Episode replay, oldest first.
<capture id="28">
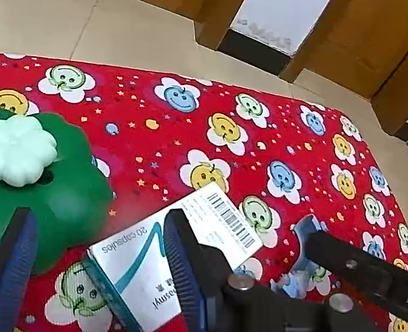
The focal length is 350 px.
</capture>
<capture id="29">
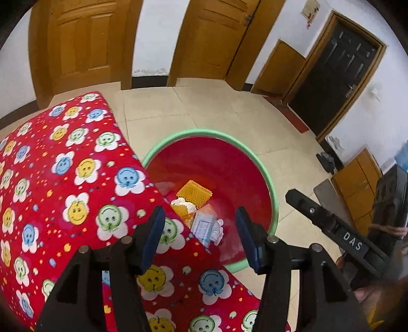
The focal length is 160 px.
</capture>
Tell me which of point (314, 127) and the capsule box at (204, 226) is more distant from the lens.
Point (314, 127)
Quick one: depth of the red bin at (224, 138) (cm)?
29.5 centimetres
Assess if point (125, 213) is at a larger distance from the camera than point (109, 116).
No
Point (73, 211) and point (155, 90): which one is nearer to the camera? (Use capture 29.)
Point (73, 211)
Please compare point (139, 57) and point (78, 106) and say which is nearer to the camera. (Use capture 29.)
Point (78, 106)
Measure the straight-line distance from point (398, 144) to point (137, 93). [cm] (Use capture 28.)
220.1 centimetres
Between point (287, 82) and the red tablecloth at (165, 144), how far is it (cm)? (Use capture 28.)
155.3 centimetres
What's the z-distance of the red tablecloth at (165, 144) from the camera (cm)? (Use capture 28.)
23.2 centimetres
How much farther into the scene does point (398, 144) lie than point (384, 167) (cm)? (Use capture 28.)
28.9 centimetres
